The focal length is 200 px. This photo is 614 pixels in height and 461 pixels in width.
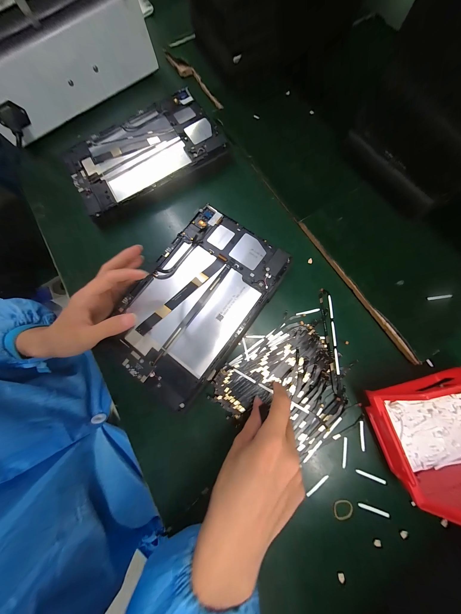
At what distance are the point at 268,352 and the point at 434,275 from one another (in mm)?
243

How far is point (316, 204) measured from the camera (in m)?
0.299

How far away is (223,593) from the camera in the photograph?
0.143m

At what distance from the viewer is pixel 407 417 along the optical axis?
23.1 cm

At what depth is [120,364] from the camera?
0.809 ft

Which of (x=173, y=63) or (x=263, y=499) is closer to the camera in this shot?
(x=263, y=499)

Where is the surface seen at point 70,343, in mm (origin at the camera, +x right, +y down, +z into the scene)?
(-177, 41, 221)

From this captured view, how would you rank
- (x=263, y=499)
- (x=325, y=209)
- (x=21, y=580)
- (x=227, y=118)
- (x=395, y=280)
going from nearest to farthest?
(x=263, y=499) → (x=21, y=580) → (x=395, y=280) → (x=325, y=209) → (x=227, y=118)

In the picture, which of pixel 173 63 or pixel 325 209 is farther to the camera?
pixel 173 63

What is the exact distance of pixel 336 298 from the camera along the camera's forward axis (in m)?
0.274

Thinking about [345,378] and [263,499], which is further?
[345,378]

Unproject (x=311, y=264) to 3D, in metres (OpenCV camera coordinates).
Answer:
(0.117, -0.062, 0.287)

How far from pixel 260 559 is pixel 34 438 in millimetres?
259

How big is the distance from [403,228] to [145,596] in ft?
1.510

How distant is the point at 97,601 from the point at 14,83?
0.714 m

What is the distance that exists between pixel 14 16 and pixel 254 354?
577mm

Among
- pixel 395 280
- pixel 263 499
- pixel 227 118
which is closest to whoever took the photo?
pixel 263 499

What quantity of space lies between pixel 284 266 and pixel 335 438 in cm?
21.6

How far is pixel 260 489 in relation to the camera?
0.506 ft

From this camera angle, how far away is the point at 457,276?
26.5cm

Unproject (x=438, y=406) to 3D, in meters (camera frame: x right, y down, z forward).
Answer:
(0.241, 0.116, 0.231)

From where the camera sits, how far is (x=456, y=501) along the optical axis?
7.07 inches

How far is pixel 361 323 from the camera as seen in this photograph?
10.39 inches
